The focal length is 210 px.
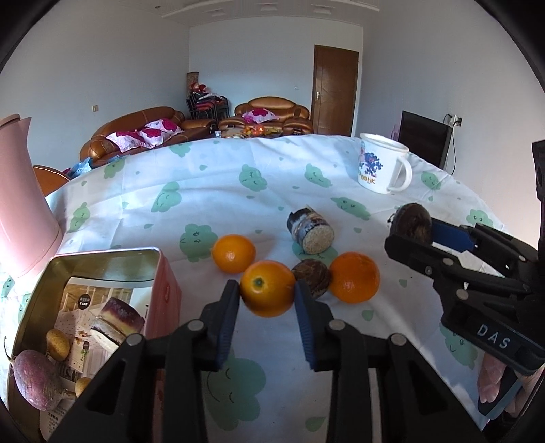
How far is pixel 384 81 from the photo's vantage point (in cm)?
211.4

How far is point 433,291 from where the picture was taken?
0.17m

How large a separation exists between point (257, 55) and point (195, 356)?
14.792 feet

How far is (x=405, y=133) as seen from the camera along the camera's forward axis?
55.50 inches

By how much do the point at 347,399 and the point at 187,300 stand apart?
15.3cm

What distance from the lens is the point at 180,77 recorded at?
2.98m

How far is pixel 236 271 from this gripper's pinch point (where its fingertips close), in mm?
59

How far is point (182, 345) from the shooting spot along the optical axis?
63 mm

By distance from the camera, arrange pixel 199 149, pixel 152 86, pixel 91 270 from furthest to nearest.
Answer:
pixel 152 86 → pixel 199 149 → pixel 91 270

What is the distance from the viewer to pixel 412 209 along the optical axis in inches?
4.66

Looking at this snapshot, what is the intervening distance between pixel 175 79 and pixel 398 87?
375.9 cm

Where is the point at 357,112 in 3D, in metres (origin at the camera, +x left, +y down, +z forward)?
(-1.827, -2.424, 3.383)

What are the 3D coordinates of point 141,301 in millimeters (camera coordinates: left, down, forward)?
(111, 61, 155)

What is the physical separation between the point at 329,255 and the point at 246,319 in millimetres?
110

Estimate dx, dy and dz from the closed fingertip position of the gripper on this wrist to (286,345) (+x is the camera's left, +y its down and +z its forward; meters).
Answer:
(-0.015, 0.047, 0.006)

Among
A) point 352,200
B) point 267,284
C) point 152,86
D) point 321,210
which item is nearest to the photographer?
point 267,284

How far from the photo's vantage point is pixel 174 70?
2765 mm

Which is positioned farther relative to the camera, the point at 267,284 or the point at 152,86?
the point at 152,86

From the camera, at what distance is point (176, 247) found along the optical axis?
21.4 centimetres

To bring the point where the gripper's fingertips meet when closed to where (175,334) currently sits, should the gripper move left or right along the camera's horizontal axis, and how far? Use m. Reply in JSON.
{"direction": "left", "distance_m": 0.035}

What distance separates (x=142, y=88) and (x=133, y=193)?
11.138ft

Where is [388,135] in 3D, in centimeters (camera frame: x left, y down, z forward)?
(-170.8, -137.0, 232.7)

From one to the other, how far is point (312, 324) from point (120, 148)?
2.47m

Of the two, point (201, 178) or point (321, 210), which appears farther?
point (201, 178)

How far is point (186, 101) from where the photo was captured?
10.821 ft

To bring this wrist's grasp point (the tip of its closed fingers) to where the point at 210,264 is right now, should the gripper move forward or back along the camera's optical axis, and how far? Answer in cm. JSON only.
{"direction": "forward", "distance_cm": 6.7}
